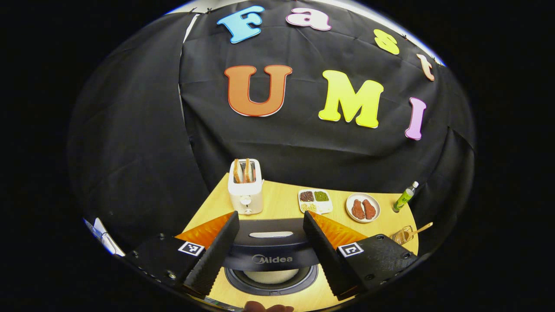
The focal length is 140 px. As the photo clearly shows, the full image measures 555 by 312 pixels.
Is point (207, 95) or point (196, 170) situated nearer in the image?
point (207, 95)

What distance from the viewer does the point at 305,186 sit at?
2.585 feet

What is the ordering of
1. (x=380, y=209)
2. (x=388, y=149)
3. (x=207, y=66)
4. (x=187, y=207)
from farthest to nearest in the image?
(x=187, y=207) → (x=388, y=149) → (x=207, y=66) → (x=380, y=209)

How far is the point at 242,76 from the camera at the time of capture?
1.779 ft

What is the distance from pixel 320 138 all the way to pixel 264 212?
0.46 m

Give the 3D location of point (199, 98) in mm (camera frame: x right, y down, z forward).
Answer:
(-407, -356, 585)

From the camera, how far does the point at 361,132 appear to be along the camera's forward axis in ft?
1.93

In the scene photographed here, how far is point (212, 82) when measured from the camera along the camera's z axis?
55.6 cm

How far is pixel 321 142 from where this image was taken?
25.63 inches

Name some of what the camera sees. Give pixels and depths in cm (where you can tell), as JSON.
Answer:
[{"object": "lid", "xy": [271, 242]}, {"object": "toaster", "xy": [246, 186], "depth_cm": 41.8}]

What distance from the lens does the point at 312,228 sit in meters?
0.11

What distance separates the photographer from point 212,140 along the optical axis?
29.29 inches

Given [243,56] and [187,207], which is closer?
[243,56]

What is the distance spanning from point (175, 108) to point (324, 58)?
2.581ft

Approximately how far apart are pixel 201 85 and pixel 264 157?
56.6cm

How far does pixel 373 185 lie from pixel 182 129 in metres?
1.23

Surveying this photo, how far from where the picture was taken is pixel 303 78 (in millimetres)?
511

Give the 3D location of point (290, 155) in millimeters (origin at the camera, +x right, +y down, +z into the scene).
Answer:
(72, -16, 696)
